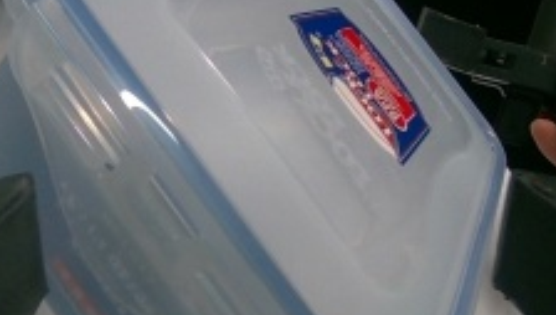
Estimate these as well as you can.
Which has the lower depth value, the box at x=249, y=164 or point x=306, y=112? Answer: The box at x=249, y=164 is closer.
